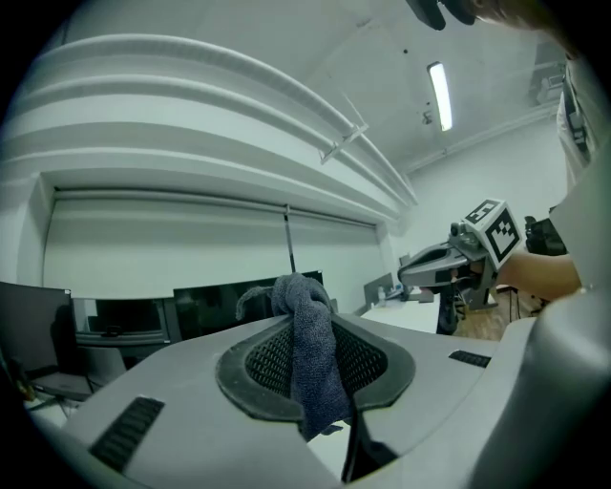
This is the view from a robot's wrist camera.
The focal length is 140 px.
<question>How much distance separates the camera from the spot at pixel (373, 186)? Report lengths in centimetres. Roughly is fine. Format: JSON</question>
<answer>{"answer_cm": 200}</answer>
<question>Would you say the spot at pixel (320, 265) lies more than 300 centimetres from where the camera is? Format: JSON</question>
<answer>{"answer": false}</answer>
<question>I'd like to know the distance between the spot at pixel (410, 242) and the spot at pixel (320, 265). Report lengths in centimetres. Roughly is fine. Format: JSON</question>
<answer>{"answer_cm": 246}</answer>
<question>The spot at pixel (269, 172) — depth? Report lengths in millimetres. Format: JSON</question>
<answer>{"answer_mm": 1000}</answer>
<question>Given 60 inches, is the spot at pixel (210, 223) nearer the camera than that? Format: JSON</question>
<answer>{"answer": true}</answer>
